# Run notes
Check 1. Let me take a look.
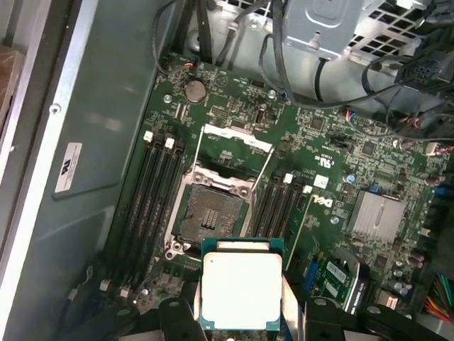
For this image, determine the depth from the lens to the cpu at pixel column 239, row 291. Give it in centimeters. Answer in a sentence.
It's 14.5 centimeters away.
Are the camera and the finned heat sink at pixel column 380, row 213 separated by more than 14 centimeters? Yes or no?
yes
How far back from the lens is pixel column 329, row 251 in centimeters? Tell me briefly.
Approximately 28.9 centimeters.
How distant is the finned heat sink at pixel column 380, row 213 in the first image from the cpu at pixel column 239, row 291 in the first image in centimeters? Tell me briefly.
approx 20.0 centimeters
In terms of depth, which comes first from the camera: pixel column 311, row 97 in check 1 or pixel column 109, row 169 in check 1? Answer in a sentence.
Pixel column 109, row 169 in check 1 is nearer.
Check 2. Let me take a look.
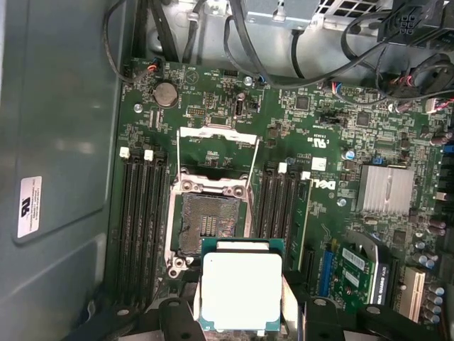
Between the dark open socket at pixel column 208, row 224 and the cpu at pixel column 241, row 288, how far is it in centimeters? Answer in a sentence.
They're about 11.5 centimeters apart.
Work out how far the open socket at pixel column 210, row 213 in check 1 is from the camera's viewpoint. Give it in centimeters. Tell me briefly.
27.8 centimeters or so.
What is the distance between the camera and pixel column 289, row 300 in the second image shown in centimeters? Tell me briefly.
Looks like 12.7 centimeters.
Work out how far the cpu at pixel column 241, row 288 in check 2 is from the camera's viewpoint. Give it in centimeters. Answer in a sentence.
It's 14.4 centimeters away.
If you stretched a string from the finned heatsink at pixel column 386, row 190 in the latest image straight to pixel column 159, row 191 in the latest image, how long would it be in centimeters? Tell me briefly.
~20.7 centimeters
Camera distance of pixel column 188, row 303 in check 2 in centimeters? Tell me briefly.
Depth: 10.6 centimeters.
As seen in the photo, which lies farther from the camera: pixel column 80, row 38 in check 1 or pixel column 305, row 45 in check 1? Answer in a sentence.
Pixel column 305, row 45 in check 1 is more distant.
